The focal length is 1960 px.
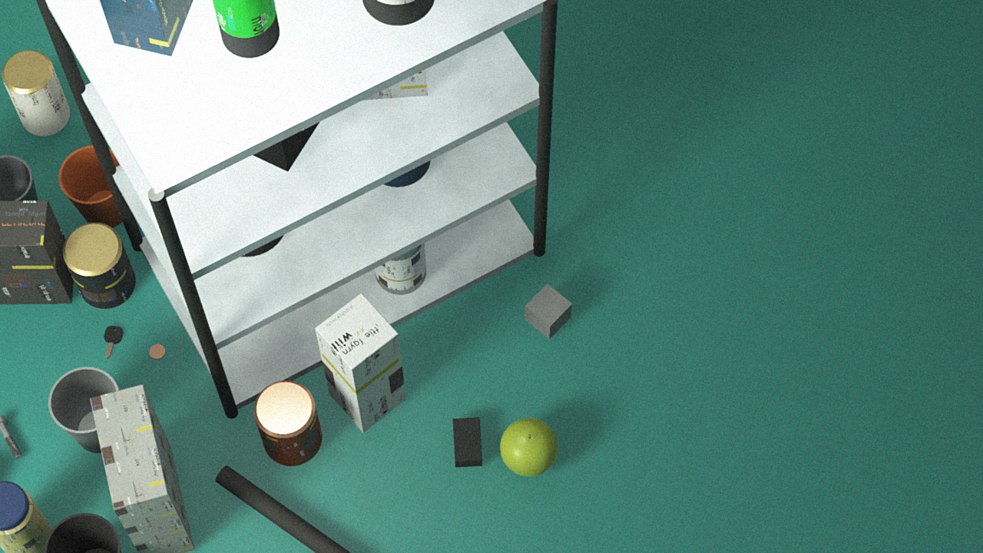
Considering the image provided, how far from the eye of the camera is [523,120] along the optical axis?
264.1 cm

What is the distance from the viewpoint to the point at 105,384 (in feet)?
7.871

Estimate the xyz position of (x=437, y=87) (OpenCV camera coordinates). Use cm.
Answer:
(-6.1, -21.2, 219.5)

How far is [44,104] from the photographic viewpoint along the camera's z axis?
8.402ft

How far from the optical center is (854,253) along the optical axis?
2557 millimetres

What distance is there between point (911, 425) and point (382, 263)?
697mm

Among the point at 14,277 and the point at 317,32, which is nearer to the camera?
the point at 317,32

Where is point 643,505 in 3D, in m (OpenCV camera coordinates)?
(0.187, 0.282, 2.413)

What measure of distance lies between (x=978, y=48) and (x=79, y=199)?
1.231m

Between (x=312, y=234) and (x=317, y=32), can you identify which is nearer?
(x=317, y=32)

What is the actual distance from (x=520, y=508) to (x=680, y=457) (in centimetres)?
21.1

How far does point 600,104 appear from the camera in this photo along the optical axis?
8.698 feet

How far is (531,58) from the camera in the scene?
2.682 metres

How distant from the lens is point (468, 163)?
2374 millimetres

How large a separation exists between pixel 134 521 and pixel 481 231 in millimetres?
606

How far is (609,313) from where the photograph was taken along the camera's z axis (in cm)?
252.2

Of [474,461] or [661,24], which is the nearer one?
[474,461]
